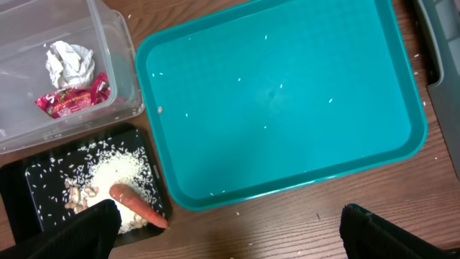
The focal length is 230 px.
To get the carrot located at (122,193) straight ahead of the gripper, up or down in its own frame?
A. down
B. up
A. down

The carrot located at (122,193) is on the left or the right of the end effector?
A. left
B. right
A. left

